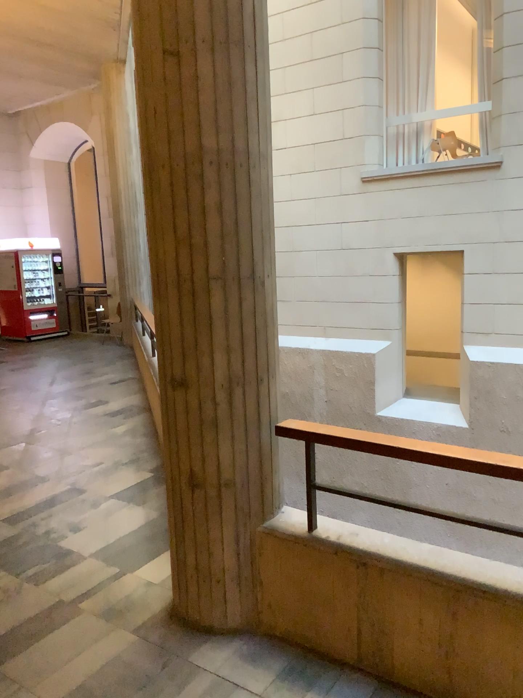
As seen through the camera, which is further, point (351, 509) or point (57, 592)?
point (57, 592)

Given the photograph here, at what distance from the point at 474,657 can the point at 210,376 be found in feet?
4.53

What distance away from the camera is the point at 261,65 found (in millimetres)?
2334

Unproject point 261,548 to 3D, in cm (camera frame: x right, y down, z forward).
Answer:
(0, 89, 249)

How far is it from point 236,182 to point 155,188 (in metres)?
0.34

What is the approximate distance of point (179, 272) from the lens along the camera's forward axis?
7.48 ft

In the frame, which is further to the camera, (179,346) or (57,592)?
(57,592)

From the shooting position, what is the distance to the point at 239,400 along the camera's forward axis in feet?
7.79

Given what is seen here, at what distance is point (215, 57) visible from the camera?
2.14 meters

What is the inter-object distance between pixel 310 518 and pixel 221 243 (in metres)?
1.19

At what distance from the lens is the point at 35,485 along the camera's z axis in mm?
4145

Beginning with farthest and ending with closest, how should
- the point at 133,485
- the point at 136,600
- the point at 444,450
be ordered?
the point at 133,485 → the point at 136,600 → the point at 444,450

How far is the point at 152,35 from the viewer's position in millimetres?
2199

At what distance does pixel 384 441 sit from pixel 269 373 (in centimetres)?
55

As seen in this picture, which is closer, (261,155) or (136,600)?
(261,155)

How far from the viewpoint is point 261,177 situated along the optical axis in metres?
2.37

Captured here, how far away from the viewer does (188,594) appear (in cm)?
256

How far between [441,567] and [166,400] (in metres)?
1.22

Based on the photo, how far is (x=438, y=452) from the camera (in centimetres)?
210

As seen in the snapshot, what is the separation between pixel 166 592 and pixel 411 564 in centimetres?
128

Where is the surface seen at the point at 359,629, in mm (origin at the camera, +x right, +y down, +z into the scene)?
(387, 1123, 2256)

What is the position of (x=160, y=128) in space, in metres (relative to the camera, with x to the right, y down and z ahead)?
(-0.39, -0.82, 2.24)

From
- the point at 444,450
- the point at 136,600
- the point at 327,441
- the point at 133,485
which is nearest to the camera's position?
the point at 444,450
